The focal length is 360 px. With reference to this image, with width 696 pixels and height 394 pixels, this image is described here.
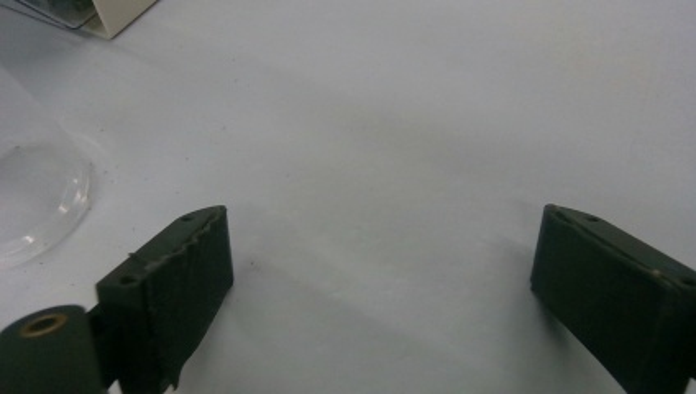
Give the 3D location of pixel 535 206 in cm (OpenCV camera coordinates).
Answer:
(5.9, 0.3, 11.1)

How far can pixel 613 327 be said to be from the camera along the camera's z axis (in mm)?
63

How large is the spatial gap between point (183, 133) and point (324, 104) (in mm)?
51

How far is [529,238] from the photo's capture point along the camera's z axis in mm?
106

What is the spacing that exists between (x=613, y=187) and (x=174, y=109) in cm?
15.3

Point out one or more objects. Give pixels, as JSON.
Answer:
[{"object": "glass", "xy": [36, 201]}]

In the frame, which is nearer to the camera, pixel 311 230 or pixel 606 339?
pixel 606 339

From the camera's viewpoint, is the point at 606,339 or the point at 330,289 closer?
the point at 606,339

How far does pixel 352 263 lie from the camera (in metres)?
0.10

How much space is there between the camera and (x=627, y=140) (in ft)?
0.40

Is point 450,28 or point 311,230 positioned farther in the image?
point 450,28

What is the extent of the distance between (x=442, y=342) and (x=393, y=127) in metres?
0.07

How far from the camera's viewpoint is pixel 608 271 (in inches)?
2.52

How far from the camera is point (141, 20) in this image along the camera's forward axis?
0.16 metres

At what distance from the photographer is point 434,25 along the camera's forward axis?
15.2 centimetres

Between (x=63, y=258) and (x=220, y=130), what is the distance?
2.41 inches

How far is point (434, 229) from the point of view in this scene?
10.8 centimetres

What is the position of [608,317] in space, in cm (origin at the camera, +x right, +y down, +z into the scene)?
(4.7, 2.2, 6.4)
